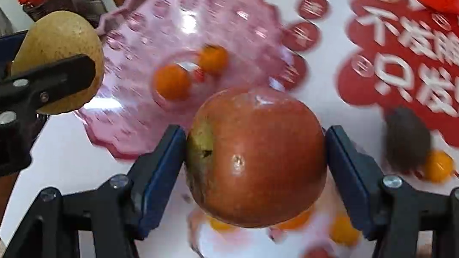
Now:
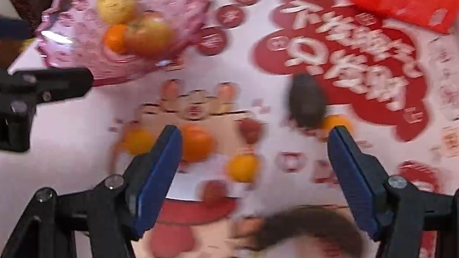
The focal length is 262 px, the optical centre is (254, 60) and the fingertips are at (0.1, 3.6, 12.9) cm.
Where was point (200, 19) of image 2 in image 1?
[275, 48]
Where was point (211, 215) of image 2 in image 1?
out of view
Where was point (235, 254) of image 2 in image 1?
out of view
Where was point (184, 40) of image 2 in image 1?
[260, 76]
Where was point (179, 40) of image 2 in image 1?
[253, 76]
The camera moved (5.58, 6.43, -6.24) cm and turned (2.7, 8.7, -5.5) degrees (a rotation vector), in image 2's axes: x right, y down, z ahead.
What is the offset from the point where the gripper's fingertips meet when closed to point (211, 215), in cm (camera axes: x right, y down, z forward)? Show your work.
Match in image 1: out of view, so can't triangulate
Depth by eye: about 24.7 cm
Right of the camera: about -4.7 cm
Down from the camera: about 17.0 cm
Offset = (right, down, depth) - fingertips = (-4.7, 17.0, 24.7) - (0.1, 3.6, 12.9) = (-4.8, 13.4, 11.8) cm
Between the fingers? no
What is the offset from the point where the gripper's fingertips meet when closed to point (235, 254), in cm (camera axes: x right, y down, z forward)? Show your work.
Match in image 1: out of view, so can't triangulate
Depth by eye: about 22.1 cm
Right of the camera: about -2.1 cm
Down from the camera: about 20.5 cm
Offset = (right, down, depth) - fingertips = (-2.1, 20.5, 22.1) - (0.1, 3.6, 12.9) = (-2.2, 16.9, 9.2) cm
Between the fingers? no
